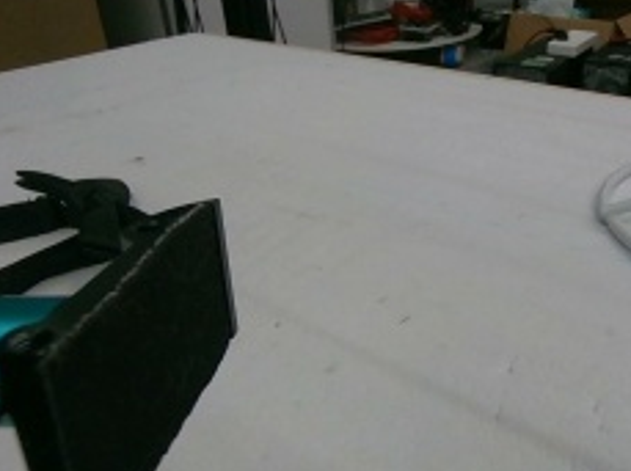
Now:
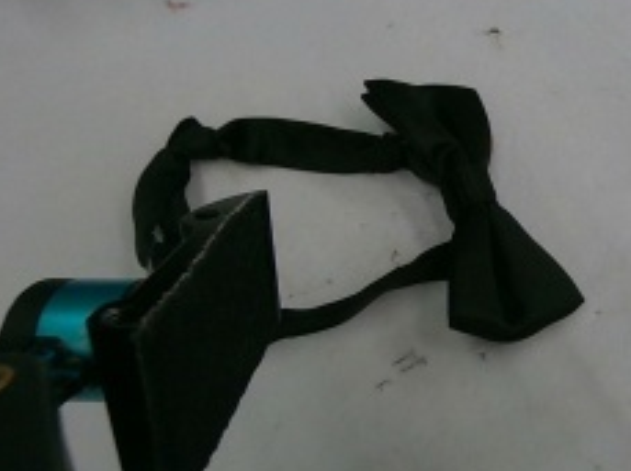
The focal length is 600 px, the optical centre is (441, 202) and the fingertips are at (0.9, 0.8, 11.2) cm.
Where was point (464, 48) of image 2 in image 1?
[115, 170]
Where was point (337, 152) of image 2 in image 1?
[0, 226]
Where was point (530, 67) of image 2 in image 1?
[166, 167]
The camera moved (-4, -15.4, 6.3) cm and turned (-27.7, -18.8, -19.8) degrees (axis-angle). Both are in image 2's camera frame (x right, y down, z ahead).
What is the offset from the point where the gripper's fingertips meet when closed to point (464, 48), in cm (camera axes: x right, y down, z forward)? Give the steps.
Match in image 1: (115, 170)
Lens distortion: small
Corrected for the turn = (115, 170) rotated by (27.7, 18.8, 19.8) degrees = (385, -219)
Shift in y = -219 - 48 = -267 px
Pixels from centre = -219 - 202 = -421 px
Depth = (focal length * move down - pixels from centre * move ahead) / shift = (600 * (-15.4) - (-421) * 6.3) / (-267) = (-9240 - (-2652.3)) / (-267) = -6587.7 / (-267) = 24.7 cm
Right of the camera = (x - centre x) * depth / focal length = (464 - 441) * 24.7 / 600 = 0.9 cm
Down from the camera = (y - centre y) * depth / focal length = (48 - 202) * 24.7 / 600 = -6.3 cm
Offset = (right, down, depth) - fingertips = (0.9, -6.3, 24.7) - (0.9, 0.8, 11.2) = (0.0, -7.1, 13.5) cm
Would closing now pinch that exact spot? no
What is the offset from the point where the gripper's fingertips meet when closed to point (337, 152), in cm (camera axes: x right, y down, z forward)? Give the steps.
Match in image 1: (0, 226)
Lens distortion: small
Corrected for the turn = (0, 226) rotated by (27.7, 18.8, 19.8) degrees = (276, -181)
Shift in y = -181 - 152 = -333 px
Pixels from centre = -181 - 202 = -383 px
Depth = (focal length * move down - pixels from centre * move ahead) / shift = (600 * (-15.4) - (-383) * 6.3) / (-333) = (-9240 - (-2412.9)) / (-333) = -6827.1 / (-333) = 20.5 cm
Right of the camera = (x - centre x) * depth / focal length = (337 - 441) * 20.5 / 600 = -3.6 cm
Down from the camera = (y - centre y) * depth / focal length = (152 - 202) * 20.5 / 600 = -1.7 cm
Offset = (right, down, depth) - fingertips = (-3.6, -1.7, 20.5) - (0.9, 0.8, 11.2) = (-4.5, -2.5, 9.3) cm
Would closing now pinch that exact spot? no
